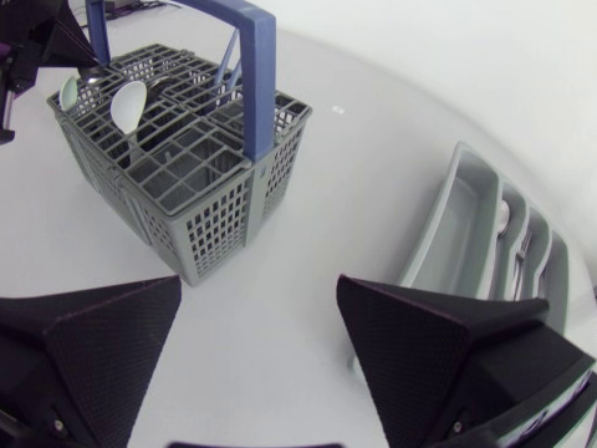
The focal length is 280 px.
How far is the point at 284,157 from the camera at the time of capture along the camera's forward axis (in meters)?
0.213

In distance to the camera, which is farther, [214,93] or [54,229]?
[54,229]

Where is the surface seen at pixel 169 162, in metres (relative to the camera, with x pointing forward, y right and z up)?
(0.153, -0.076, 0.037)

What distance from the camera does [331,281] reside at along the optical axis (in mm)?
270

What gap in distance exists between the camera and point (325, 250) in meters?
0.288

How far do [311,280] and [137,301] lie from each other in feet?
0.694

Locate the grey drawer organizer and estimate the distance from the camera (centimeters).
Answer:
[473,237], 32.9 centimeters

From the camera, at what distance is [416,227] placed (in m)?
0.332

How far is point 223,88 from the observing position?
0.209 metres

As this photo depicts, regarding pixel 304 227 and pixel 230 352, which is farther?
pixel 304 227

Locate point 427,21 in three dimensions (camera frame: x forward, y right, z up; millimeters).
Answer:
(451, 297, 425)

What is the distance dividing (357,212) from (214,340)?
0.681 ft

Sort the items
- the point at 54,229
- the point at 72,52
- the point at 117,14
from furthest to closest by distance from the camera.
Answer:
the point at 117,14 > the point at 54,229 > the point at 72,52

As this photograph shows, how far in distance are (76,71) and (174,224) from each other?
22.62 inches

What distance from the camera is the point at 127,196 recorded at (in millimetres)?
169

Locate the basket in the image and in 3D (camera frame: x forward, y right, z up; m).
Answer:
(188, 163), at (0.163, -0.067, 0.037)

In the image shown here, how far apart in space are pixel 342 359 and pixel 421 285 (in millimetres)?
120

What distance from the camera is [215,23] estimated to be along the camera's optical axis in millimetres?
604

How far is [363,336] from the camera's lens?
8.7cm
